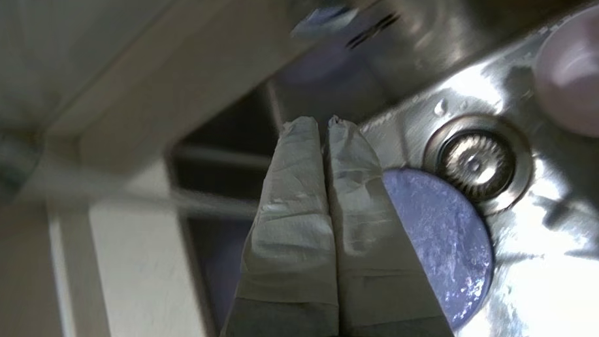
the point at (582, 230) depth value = 434 mm.
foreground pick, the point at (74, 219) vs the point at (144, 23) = The point at (144, 23).
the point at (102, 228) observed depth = 514 mm.
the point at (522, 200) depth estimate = 466 mm.
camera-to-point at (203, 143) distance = 473 mm.
